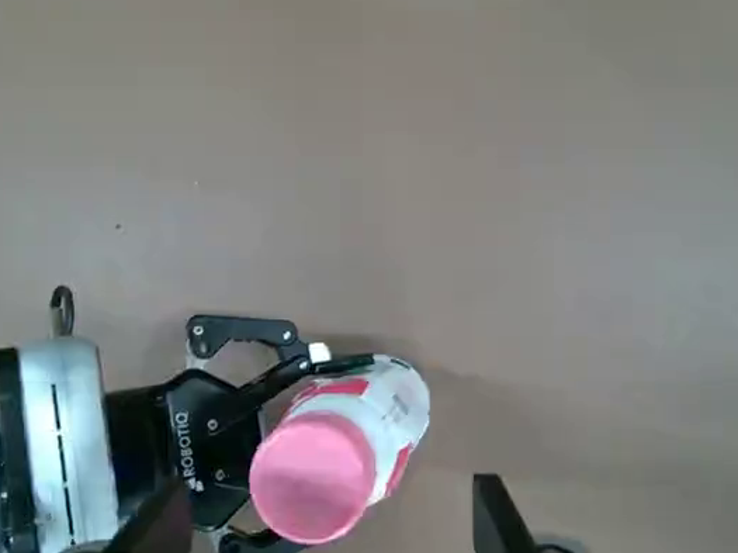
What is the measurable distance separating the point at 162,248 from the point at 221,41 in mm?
157

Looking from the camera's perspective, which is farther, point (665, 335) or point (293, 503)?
point (665, 335)

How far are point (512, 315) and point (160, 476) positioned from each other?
0.757ft

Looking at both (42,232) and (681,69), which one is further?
(42,232)

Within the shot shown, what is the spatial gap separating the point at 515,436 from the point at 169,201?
0.293 metres

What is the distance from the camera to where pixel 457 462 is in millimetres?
357

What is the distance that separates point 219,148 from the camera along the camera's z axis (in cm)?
39.5

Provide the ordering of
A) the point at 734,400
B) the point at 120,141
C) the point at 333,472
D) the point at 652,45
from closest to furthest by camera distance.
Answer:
the point at 333,472 < the point at 734,400 < the point at 652,45 < the point at 120,141

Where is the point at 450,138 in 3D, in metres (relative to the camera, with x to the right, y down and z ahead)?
(0.055, -0.093, 0.373)

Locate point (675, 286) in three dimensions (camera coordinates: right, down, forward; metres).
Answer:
(0.195, 0.006, 0.347)

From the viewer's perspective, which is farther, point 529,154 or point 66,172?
point 66,172

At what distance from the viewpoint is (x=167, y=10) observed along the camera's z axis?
408 millimetres

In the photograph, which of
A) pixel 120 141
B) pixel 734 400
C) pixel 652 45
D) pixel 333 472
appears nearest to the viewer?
pixel 333 472

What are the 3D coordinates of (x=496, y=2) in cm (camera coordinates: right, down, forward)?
(8.7, -18.6, 37.5)

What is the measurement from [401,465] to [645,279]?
8.52 inches

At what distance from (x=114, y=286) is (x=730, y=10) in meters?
0.459

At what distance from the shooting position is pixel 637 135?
0.356m

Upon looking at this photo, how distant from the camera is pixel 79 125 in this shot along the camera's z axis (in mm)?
412

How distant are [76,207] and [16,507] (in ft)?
0.932

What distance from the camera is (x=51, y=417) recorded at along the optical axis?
18.5 cm

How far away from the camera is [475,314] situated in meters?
0.362

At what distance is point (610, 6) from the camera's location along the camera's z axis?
364 mm

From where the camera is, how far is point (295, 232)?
0.383 metres
